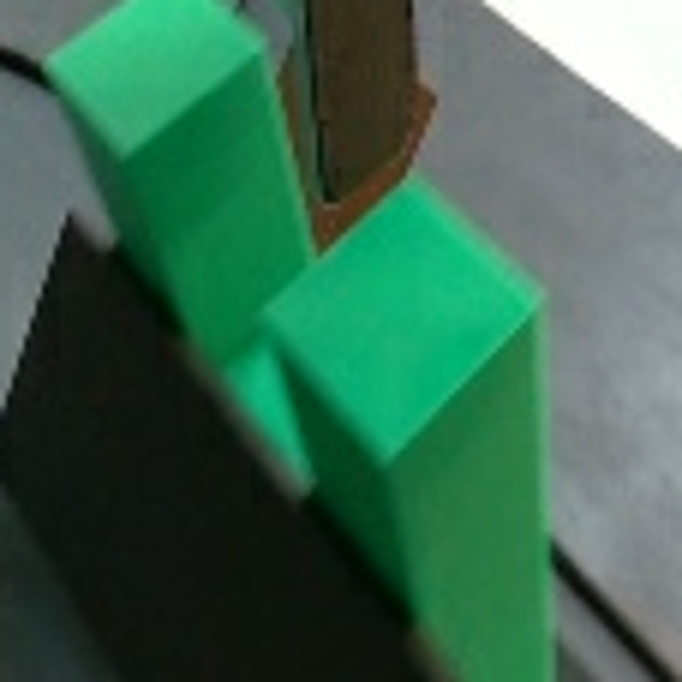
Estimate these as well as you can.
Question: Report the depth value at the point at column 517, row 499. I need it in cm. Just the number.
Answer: 15

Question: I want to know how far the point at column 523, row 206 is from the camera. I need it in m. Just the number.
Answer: 0.50

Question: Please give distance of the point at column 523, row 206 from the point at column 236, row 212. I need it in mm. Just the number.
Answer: 330

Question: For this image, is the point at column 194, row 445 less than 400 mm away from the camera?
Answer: Yes

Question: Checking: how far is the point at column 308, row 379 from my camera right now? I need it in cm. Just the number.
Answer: 14

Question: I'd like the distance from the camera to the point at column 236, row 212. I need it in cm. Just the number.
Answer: 19

